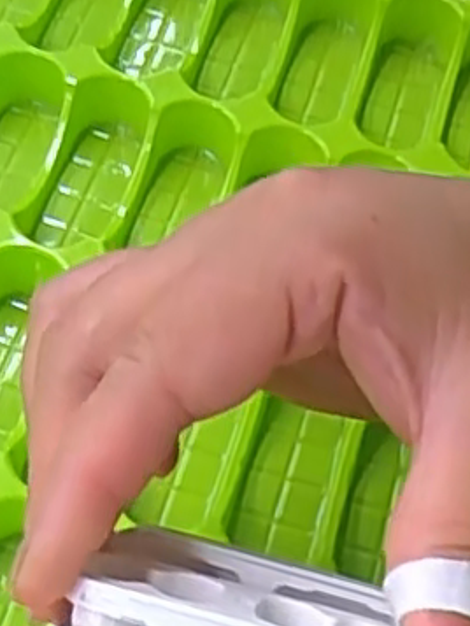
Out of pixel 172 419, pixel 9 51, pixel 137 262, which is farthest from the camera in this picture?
pixel 9 51

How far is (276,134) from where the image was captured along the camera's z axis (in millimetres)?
354

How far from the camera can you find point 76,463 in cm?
18.0

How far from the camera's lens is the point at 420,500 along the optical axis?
0.186 m

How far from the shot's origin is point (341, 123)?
356mm

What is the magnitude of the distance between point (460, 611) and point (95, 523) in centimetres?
6.3

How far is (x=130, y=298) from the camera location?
0.200 meters

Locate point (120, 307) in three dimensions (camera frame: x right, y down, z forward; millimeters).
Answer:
(-22, -1, 200)

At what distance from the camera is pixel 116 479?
180mm

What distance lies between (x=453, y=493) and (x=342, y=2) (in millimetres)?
257

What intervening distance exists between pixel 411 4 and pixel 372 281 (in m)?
0.227

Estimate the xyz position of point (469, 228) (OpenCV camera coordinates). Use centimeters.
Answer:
(4.4, -1.6, 20.0)

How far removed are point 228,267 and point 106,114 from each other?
198 mm

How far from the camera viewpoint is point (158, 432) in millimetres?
182

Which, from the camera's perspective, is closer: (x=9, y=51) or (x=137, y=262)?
(x=137, y=262)

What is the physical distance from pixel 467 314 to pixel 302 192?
0.037m

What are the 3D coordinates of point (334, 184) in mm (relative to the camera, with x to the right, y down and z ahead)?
(18, -24, 194)

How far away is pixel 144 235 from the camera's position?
359mm

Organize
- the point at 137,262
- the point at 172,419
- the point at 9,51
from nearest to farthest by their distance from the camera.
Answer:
the point at 172,419, the point at 137,262, the point at 9,51

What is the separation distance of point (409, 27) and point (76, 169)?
136mm

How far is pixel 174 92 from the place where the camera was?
35.4 centimetres

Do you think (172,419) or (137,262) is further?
(137,262)
